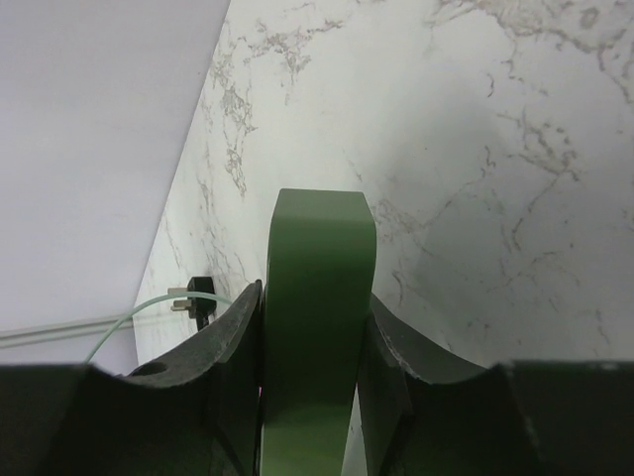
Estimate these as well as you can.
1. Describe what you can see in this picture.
A dark gripper holds a long green object above a white marble-patterned surface, with a pale thin cable and a small black item off to the left.
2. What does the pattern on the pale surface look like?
It has grey, marble-like veins running across a whitish background.
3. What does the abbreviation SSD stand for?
Solid-state drive
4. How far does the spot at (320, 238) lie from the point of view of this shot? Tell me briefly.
About 0.102m.
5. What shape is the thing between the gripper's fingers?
It is a long, rectangular block shape with slightly rounded corners.
